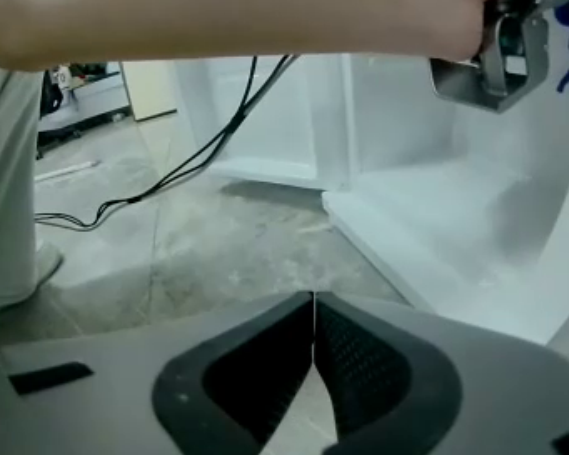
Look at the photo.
From this vantage point, how far off is the point at <152, 157> in millimeters? Number only.
Answer: 817
Between the point at <82, 267> and the point at <417, 97>, which is further from where the shot was taken?
Answer: point at <82, 267>
Range to the point at <443, 70> in millimeters? Number only.
Answer: 136
Less than 500mm from the camera: is that where the point at <401, 220> is? Return a boolean.
Answer: True
Let me know the depth of the point at <156, 262>. Answer in millimeters. Number only.
Answer: 380
Give me the range from the camera to the point at <404, 117>. Answer in millimeters. Number only.
Answer: 281
